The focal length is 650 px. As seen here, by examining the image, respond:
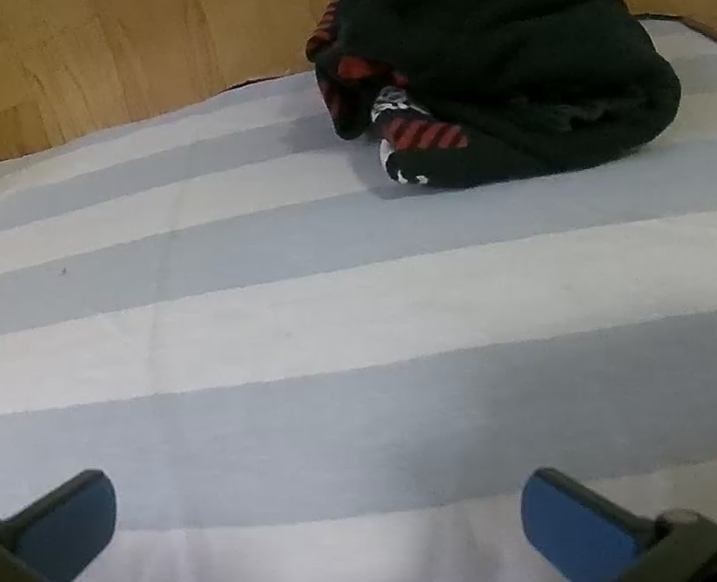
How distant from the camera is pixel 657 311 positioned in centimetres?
22.0

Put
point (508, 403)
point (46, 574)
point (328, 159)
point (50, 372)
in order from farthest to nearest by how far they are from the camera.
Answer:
point (328, 159) → point (50, 372) → point (508, 403) → point (46, 574)

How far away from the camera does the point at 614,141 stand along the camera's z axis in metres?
0.290

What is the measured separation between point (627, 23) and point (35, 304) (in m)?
0.344

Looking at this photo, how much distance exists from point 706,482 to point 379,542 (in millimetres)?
98

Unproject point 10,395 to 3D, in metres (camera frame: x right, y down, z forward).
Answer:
(-0.159, 0.046, 0.264)

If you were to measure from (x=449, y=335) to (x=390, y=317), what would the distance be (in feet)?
0.085

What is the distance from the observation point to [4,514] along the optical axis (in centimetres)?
21.0

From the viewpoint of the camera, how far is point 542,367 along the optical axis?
21.4 cm

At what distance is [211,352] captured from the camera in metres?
0.255

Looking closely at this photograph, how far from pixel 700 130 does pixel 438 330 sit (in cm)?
19.7

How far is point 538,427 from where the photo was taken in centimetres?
19.5

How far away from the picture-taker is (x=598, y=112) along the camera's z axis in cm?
28.4

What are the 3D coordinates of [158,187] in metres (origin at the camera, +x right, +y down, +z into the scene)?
(-0.124, -0.065, 0.389)

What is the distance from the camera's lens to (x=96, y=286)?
315mm

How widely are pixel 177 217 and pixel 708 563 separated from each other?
1.055ft

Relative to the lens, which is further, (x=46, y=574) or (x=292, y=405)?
(x=292, y=405)

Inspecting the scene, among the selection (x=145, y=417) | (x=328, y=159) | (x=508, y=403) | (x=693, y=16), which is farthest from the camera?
(x=693, y=16)

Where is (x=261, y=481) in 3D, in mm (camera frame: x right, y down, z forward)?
(-31, 62, 203)

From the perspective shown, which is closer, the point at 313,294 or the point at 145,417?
the point at 145,417

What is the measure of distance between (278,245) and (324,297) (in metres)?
0.049

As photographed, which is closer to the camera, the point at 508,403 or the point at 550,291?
the point at 508,403

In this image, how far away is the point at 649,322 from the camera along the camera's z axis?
21.7 centimetres
